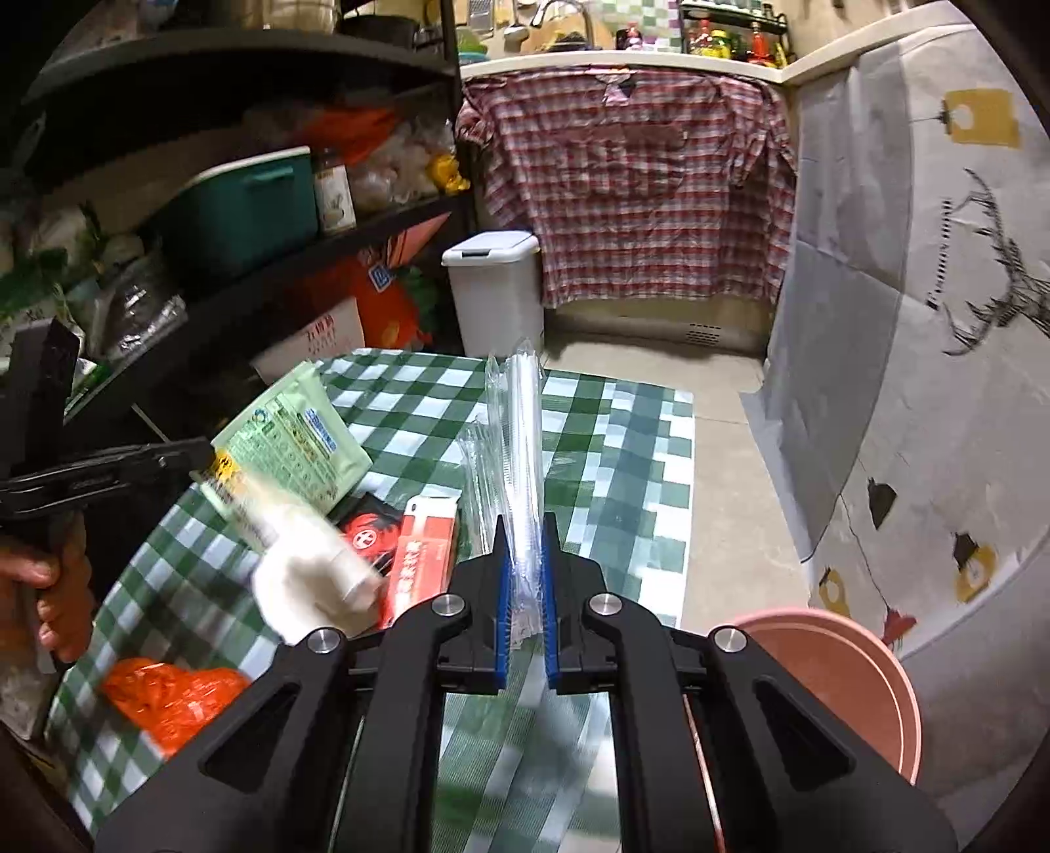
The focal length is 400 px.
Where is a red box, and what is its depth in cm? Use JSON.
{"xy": [424, 552], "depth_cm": 23.5}
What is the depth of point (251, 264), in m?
0.415
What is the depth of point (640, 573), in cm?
24.1
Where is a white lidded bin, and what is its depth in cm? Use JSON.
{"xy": [496, 289], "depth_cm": 85.7}
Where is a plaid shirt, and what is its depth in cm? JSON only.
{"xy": [637, 184], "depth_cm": 80.7}
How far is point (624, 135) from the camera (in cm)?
73.8
